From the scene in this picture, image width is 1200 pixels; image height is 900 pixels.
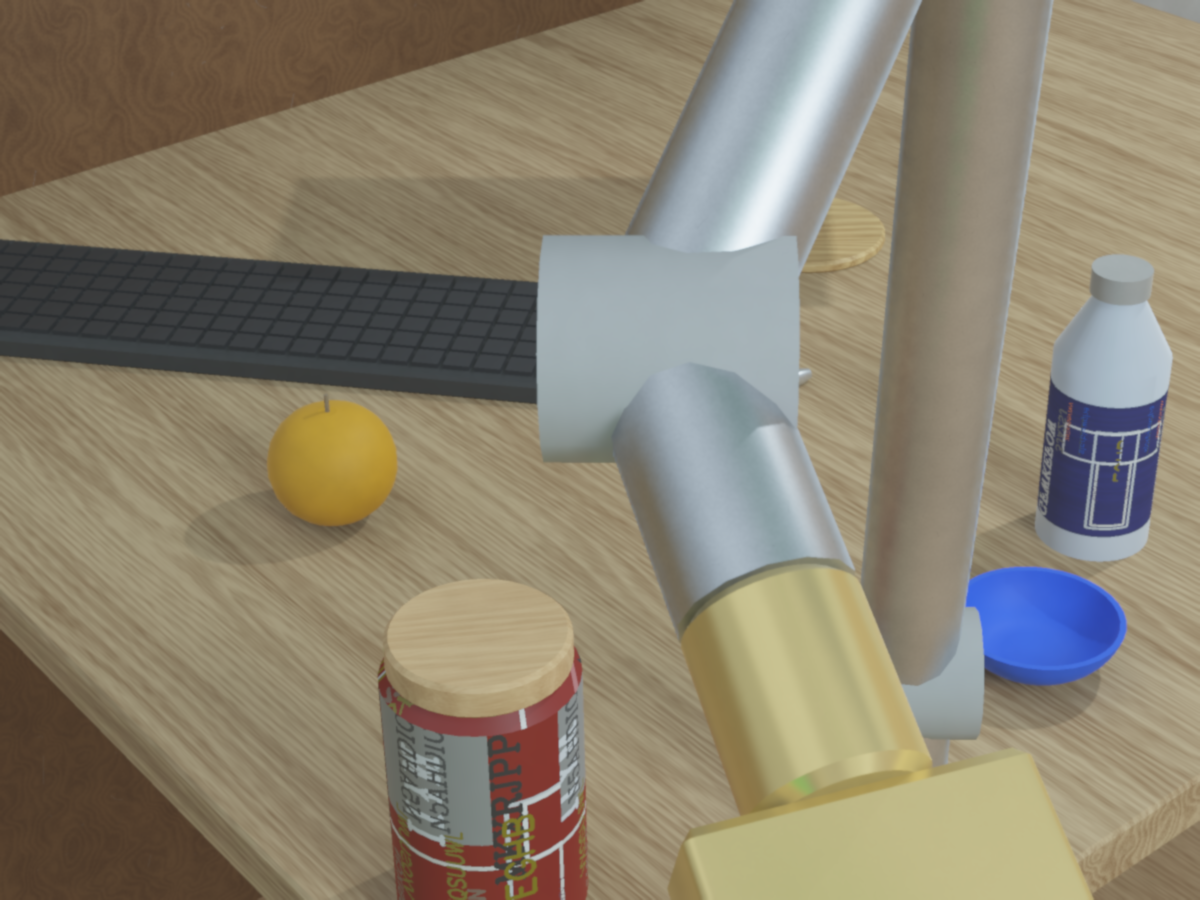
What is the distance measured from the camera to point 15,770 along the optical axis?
1754 mm

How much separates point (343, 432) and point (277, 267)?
0.290 m

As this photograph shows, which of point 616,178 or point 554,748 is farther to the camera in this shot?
point 616,178

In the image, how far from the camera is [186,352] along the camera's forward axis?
1.311m

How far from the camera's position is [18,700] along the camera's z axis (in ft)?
5.666

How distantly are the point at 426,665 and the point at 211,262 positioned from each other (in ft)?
2.076

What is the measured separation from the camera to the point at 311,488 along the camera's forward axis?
113.6cm

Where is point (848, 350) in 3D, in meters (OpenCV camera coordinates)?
(0.151, -0.061, 1.327)

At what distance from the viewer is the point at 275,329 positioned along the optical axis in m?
1.327

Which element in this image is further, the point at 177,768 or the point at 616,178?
the point at 616,178

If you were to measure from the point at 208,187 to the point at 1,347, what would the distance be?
260mm

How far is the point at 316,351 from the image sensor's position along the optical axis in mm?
1304

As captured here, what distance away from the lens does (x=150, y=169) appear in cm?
157.3

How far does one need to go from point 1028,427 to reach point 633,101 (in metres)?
0.535

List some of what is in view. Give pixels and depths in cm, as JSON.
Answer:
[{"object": "keyboard", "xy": [270, 320], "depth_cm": 133.7}, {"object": "jar", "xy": [484, 745], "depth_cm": 83.3}]

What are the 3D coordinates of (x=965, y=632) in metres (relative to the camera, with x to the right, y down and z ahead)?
(0.145, 0.072, 0.865)

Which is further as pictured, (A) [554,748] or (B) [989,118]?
(A) [554,748]

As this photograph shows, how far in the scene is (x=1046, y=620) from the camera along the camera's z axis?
3.542ft
